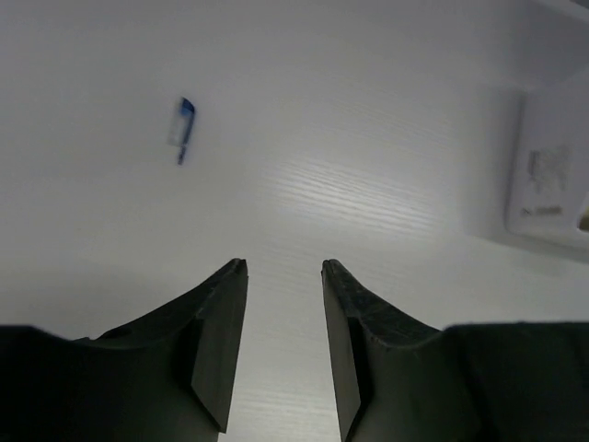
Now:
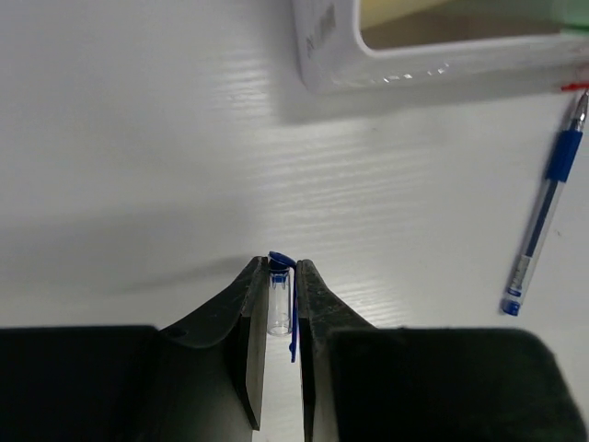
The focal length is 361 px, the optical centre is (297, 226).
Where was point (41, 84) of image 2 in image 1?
[403, 186]
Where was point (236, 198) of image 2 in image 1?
[460, 267]
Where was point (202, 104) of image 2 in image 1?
[461, 218]
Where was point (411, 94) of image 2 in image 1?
[548, 246]
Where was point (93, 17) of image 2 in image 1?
[433, 167]
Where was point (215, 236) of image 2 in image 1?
[445, 282]
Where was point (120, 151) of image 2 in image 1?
[421, 226]
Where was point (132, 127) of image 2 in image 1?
[430, 217]
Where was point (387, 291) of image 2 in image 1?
hidden
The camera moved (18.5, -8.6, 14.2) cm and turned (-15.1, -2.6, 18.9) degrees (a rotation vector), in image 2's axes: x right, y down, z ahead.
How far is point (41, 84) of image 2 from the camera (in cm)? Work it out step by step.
Match in image 1: (403, 186)
Lens distortion: small
Corrected for the turn = (403, 186) rotated by (15.1, 2.6, -18.9) degrees = (393, 45)
Disparity in x = 393 - 41 = 352 px
Pixels from centre = 393 - 297 = 96 px
Depth = (focal length × move right - pixels from centre × move ahead) / disparity = (361 × 18.5 - 96 × 14.2) / 352 = (6678.5 - 1363.2) / 352 = 5315.3 / 352 = 15.1 cm
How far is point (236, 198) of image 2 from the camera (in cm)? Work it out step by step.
Match in image 1: (460, 267)
Lens distortion: small
Corrected for the turn = (460, 267) rotated by (15.1, 2.6, -18.9) degrees = (473, 112)
Disparity in x = 473 - 236 = 237 px
Pixels from centre = 473 - 297 = 176 px
Depth = (focal length × move right - pixels from centre × move ahead) / disparity = (361 × 18.5 - 176 × 14.2) / 237 = (6678.5 - 2499.2) / 237 = 4179.3 / 237 = 17.6 cm
